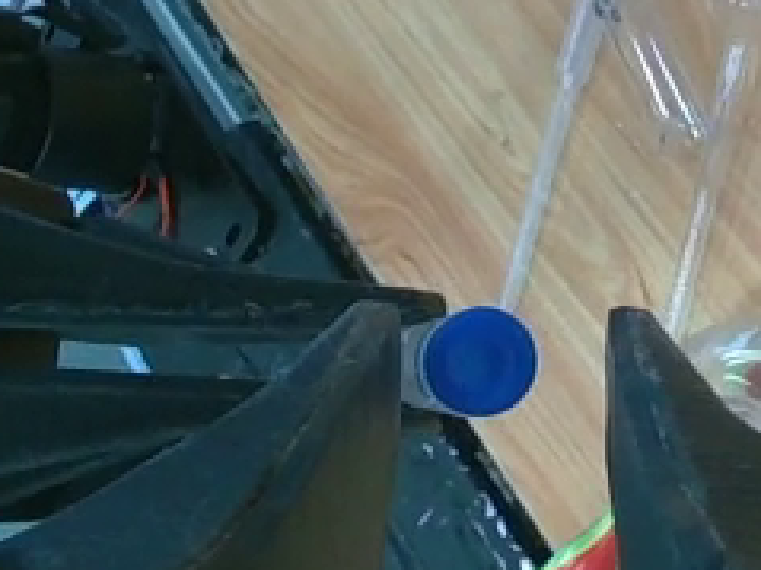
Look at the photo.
> Hey, how wide's the blue cap (cm)?
1.4 cm.
> Need the farther of the thin rods and the blue cap from the camera.
A. the thin rods B. the blue cap
A. the thin rods
